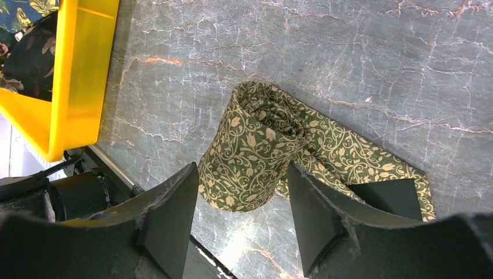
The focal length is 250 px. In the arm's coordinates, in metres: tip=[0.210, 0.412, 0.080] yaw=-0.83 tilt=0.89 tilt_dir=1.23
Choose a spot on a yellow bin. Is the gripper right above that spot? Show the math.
Yellow bin: pixel (57, 124)
Spot straight below the gripper: (242, 168)
Error right in the picture ≈ -0.251 m
Error up in the picture ≈ 0.018 m
Picture right, in the arm's axes = (cos(yaw), sin(yaw)) = (cos(-0.83), sin(-0.83)) = (0.675, -0.738)
Picture up, in the arm's axes = (-sin(yaw), cos(yaw)) = (0.738, 0.675)
Move = error right × picture right + error up × picture up = -0.251 × (0.675, -0.738) + 0.018 × (0.738, 0.675) = (-0.156, 0.197) m
Goal = tip + move = (0.210, 0.412) + (-0.156, 0.197) = (0.054, 0.609) m
Length of the move = √((-0.156)² + 0.197²) = 0.251 m
Lined up (within 0.02 m)? 0.251 ≥ 0.02, so no
